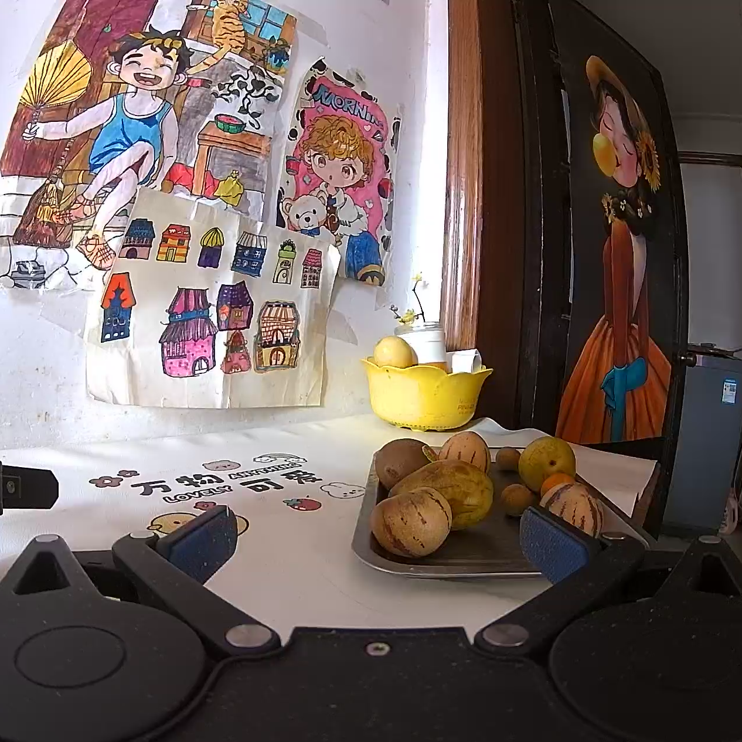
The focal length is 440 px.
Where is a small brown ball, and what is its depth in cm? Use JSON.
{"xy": [505, 461], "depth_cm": 46.1}
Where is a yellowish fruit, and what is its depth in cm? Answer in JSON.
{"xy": [547, 456], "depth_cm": 36.7}
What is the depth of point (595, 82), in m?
0.950
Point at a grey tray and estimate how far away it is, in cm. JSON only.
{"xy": [485, 548], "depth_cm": 28.1}
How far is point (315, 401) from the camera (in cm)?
69.1
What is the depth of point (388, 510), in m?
0.256
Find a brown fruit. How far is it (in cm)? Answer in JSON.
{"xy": [410, 525], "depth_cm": 25.1}
